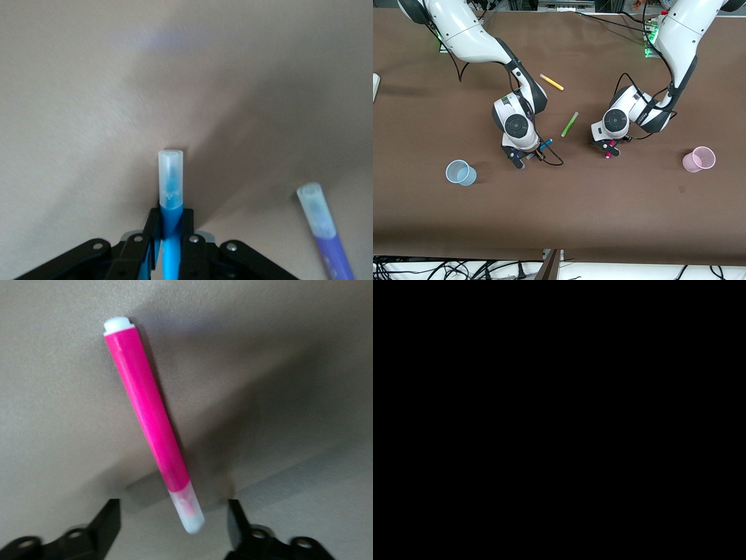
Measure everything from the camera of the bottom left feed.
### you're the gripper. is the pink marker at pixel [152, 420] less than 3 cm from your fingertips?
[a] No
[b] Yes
[a]

